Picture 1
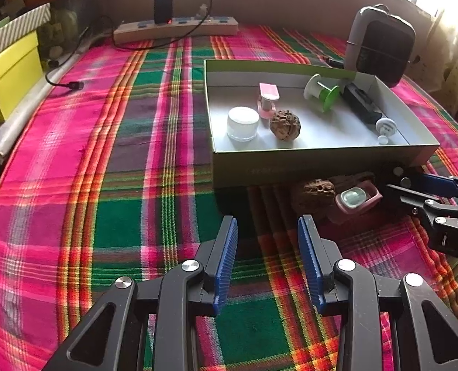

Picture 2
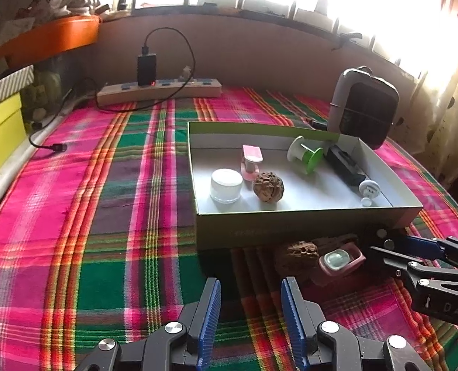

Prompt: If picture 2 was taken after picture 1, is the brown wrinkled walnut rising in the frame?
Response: No.

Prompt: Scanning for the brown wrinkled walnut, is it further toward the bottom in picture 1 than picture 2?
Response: No.

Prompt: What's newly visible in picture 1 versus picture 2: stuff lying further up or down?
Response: Down.

